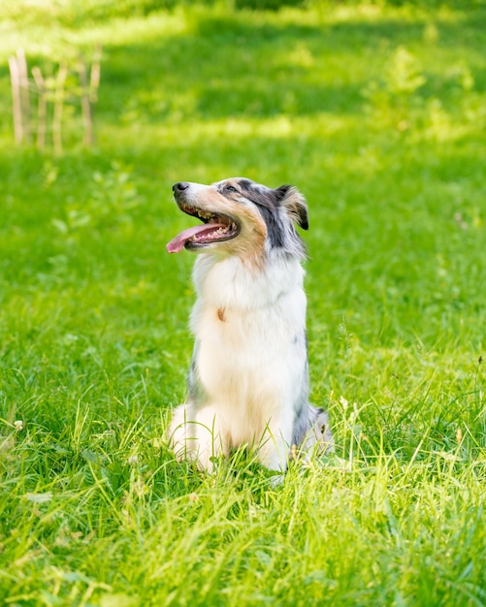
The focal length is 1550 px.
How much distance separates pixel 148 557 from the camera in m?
4.57

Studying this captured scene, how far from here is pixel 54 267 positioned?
12.3m

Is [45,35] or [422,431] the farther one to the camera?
[45,35]

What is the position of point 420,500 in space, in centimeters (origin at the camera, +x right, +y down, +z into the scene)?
(62, 69, 540)

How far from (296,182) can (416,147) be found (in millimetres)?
2682

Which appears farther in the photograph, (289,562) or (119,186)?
(119,186)

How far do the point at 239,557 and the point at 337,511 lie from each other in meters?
0.62

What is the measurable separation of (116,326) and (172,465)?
417cm

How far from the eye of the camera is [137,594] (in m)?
4.23

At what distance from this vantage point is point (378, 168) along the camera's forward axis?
17531 mm

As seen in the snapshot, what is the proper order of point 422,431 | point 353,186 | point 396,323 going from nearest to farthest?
point 422,431
point 396,323
point 353,186

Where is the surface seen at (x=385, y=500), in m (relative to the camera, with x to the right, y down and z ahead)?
(0.46, 0.64, 5.01)

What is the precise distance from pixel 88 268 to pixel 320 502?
7211mm

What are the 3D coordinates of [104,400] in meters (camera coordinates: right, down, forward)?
(-0.64, 0.45, 7.18)

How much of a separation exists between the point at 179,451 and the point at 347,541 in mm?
1596

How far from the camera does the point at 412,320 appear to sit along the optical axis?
33.8 ft

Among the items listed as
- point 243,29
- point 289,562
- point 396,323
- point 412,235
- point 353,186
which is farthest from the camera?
point 243,29

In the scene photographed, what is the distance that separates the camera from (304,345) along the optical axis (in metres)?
6.47

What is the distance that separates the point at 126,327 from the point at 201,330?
3.73m

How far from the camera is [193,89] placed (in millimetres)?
23047

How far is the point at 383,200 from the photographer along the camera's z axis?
618 inches

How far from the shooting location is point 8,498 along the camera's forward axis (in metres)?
5.11

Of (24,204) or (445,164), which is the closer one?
(24,204)
